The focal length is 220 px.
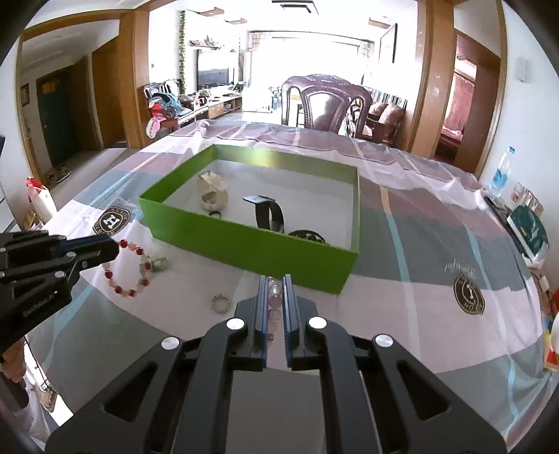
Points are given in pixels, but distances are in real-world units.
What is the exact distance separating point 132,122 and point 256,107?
2.860 meters

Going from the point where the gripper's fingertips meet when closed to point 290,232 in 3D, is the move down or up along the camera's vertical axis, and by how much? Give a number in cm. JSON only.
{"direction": "up", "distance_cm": 2.9}

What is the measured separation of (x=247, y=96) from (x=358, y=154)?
4729 mm

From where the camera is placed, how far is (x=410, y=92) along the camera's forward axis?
167.1 centimetres

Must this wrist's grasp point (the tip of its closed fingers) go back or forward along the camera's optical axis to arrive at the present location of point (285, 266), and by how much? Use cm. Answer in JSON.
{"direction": "forward", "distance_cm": 9.8}

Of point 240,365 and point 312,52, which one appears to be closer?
point 240,365

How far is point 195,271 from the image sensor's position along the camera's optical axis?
0.249m

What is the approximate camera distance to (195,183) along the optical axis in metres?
0.359

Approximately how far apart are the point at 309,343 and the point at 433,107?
2401 millimetres

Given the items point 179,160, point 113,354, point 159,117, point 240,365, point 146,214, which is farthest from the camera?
point 159,117

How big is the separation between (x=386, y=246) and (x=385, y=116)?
8.707ft

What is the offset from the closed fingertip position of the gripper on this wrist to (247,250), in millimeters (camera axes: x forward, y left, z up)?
(99, 32, 12)

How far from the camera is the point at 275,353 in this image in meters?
0.182

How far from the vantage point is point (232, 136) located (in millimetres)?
641

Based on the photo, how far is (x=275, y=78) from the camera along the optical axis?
15.205 feet

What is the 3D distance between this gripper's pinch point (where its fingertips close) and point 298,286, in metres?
0.122

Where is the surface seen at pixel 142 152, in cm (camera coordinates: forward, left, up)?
(55.8, 42.3, 23.6)

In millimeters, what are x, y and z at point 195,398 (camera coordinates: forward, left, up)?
(39, 21, -44)

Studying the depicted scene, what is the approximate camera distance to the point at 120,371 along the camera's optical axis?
5.42 inches

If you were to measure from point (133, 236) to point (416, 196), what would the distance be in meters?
0.554

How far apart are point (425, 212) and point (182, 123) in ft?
10.309

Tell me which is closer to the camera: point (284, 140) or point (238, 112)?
point (284, 140)

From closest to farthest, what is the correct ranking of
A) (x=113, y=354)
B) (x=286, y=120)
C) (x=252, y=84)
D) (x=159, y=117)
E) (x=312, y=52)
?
(x=113, y=354) → (x=286, y=120) → (x=159, y=117) → (x=312, y=52) → (x=252, y=84)

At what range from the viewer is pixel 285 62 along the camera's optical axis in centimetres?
432.5

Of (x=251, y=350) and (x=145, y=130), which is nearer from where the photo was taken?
(x=251, y=350)

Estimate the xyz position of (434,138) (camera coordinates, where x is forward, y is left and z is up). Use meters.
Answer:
(1.625, -1.624, 0.915)

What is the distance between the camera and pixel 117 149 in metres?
2.765
